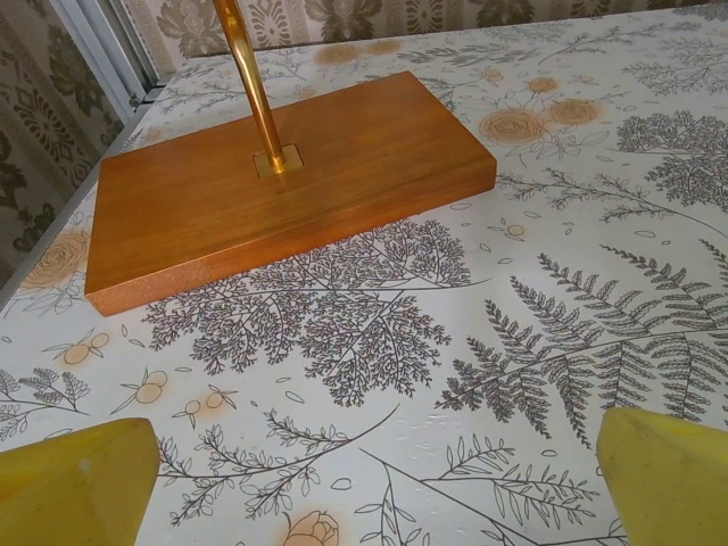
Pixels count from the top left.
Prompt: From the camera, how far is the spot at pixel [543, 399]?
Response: Maybe 0.162 metres.

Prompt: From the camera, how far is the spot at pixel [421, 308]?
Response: Maybe 0.195 metres.

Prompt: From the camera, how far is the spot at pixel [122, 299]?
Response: Maybe 0.212 metres.

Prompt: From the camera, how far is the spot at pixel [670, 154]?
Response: Maybe 0.242 metres.

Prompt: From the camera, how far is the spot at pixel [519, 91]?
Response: Maybe 0.304 metres.

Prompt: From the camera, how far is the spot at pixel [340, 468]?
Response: Maybe 0.155 metres.

